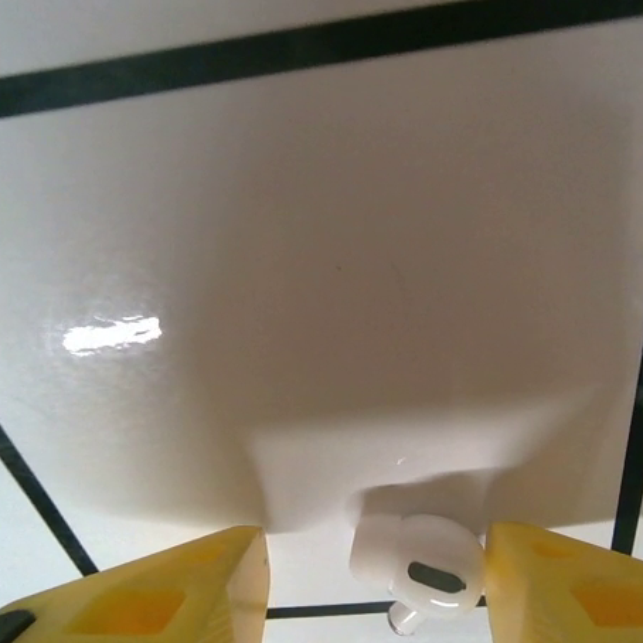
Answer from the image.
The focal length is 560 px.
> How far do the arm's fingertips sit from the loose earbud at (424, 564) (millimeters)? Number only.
9
